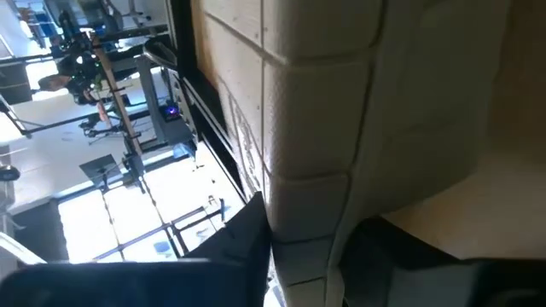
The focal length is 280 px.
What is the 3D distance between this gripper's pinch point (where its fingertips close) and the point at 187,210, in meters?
4.702

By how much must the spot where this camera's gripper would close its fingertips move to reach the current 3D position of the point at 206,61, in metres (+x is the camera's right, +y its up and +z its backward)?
(-0.080, 0.116, -0.172)

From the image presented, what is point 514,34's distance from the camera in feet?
0.244

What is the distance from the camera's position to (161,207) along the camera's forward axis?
4.345 metres

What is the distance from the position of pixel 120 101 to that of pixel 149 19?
1165 mm

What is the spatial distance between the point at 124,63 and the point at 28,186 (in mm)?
2705

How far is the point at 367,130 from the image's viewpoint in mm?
63

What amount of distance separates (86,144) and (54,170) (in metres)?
0.599

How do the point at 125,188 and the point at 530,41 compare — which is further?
the point at 125,188

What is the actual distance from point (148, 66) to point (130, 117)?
2.531 feet

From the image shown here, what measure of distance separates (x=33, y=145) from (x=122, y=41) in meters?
2.157

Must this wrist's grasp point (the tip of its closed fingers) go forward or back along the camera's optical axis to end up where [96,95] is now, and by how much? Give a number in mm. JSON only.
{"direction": "forward", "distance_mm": 3033}

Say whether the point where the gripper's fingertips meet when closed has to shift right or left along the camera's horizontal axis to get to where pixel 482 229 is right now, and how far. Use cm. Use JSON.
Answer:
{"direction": "right", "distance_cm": 6.8}

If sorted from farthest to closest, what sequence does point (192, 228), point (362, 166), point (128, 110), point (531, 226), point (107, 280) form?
point (192, 228) → point (128, 110) → point (531, 226) → point (362, 166) → point (107, 280)

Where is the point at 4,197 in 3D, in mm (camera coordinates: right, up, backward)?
(-3858, -585, -3901)

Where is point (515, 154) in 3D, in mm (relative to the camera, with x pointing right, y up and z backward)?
(75, 1, -85)

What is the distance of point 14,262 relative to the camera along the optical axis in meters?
3.319

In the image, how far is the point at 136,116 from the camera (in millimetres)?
3457

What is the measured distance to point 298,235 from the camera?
78mm

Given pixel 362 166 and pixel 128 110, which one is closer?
pixel 362 166

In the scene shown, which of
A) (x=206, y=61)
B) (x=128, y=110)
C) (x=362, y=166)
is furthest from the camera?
(x=128, y=110)

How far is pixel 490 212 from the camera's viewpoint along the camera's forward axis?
99 mm

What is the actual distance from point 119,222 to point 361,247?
4959 millimetres

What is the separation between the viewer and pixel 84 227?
4182 mm

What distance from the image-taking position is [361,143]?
0.065 meters

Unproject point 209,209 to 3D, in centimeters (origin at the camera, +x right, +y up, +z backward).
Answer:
(-109.7, -88.1, -459.3)

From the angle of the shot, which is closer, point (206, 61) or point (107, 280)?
point (107, 280)
